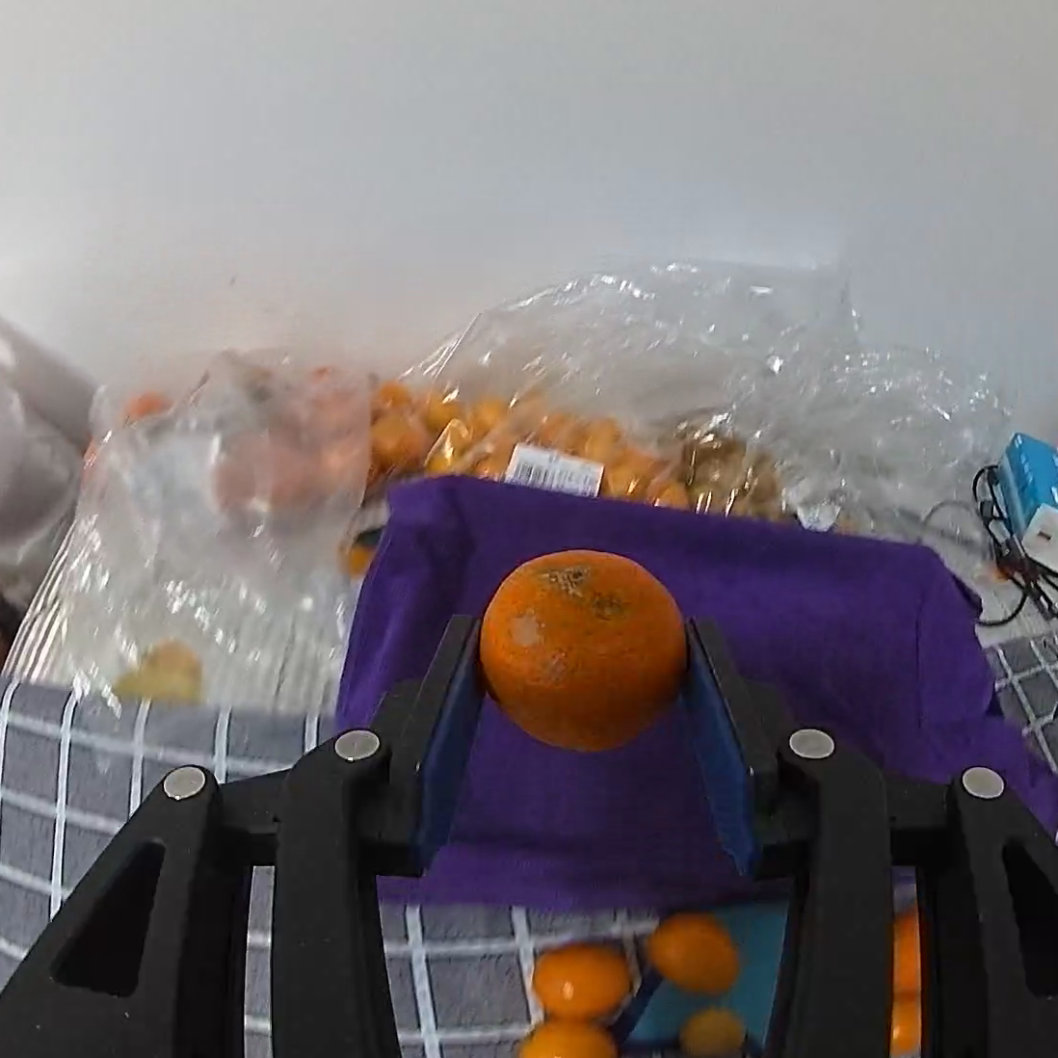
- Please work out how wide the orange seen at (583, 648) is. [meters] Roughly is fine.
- ~0.04 m
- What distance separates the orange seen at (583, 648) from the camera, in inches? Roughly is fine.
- ~4 in
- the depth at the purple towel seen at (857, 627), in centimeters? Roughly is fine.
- ~33 cm
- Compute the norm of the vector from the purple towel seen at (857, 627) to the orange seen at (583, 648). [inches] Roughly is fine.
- ~12 in
